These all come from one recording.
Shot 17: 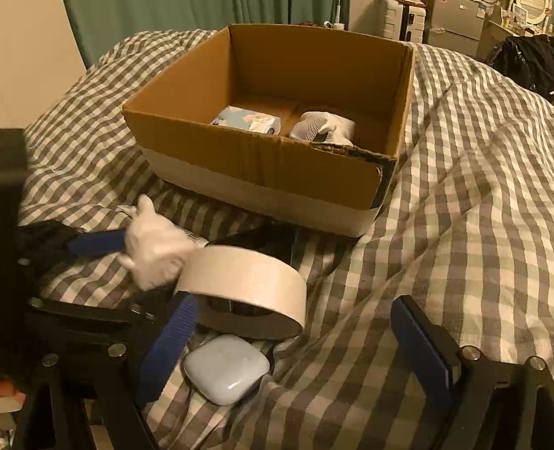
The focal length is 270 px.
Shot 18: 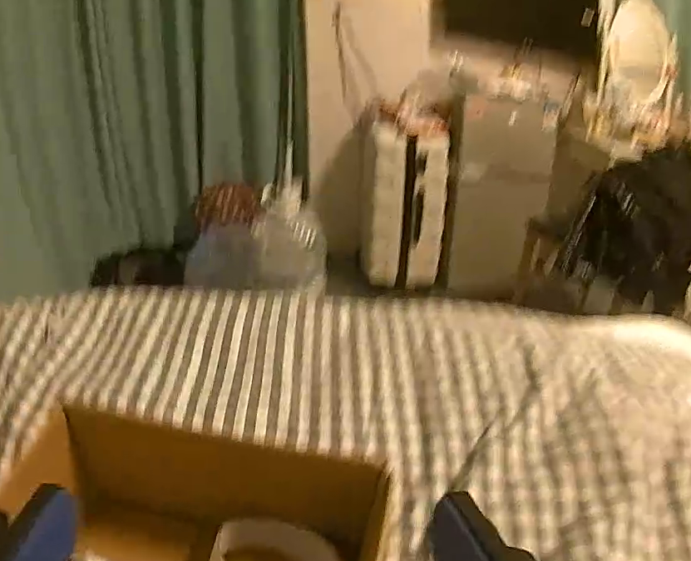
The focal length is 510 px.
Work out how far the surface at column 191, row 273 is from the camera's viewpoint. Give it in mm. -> 1822 mm
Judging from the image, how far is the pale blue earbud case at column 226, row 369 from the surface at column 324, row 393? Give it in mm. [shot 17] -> 71 mm
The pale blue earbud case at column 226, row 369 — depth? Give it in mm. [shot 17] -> 145 mm
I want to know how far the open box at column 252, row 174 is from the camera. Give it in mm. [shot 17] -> 182 mm
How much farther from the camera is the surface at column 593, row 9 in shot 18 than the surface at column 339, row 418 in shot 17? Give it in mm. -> 1819 mm
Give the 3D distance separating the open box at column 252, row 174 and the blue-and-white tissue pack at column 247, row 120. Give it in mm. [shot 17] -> 124 mm
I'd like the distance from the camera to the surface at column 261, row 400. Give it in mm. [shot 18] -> 441 mm
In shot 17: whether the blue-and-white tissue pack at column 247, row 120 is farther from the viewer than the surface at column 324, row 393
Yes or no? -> yes
